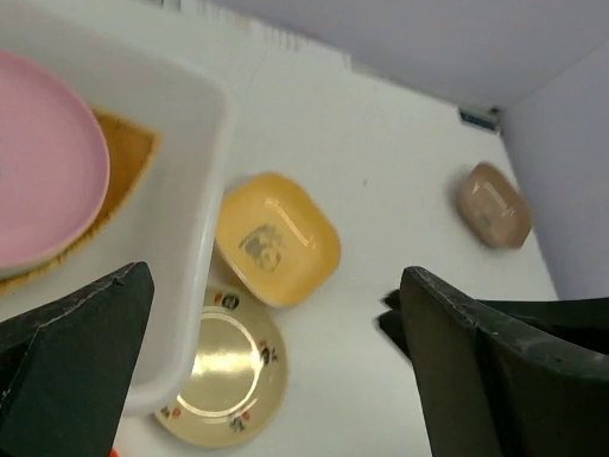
| further back: the pink plate near (2, 165) or the cream plate near (222, 367) | The cream plate. |
| further back: the spot at (12, 331) or the yellow plate near (277, 236) | The yellow plate near (277, 236). |
| further back: the spot at (340, 195) or the spot at (507, 252) | The spot at (507, 252). |
